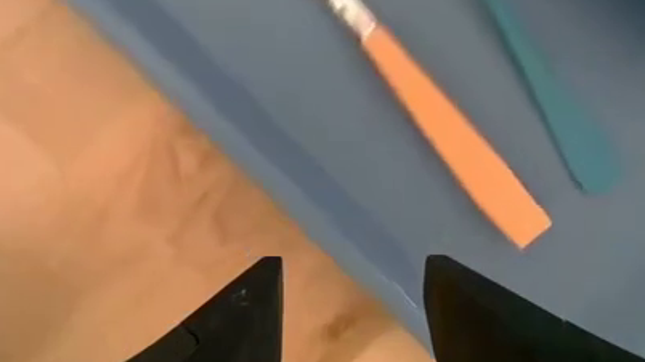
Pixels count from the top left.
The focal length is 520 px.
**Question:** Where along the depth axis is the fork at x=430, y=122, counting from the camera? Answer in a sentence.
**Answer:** I'd estimate 0.210m.

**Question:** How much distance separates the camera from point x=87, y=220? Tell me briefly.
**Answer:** Estimated at 0.210m.

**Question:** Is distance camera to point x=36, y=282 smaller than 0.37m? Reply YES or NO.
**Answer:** YES

